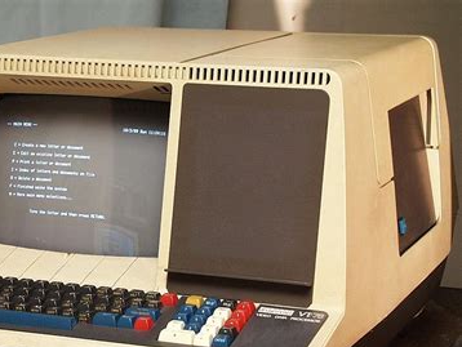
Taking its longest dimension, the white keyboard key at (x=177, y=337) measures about 4 centimetres.
